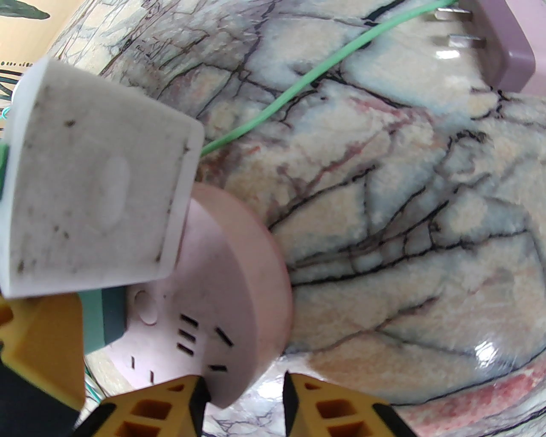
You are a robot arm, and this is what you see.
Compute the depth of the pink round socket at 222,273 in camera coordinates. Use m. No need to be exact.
0.09 m
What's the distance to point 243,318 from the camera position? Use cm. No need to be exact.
8 cm
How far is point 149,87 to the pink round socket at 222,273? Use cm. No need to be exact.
13 cm
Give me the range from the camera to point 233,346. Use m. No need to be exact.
0.09 m
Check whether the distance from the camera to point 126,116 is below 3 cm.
nope
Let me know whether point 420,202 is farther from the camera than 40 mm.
yep
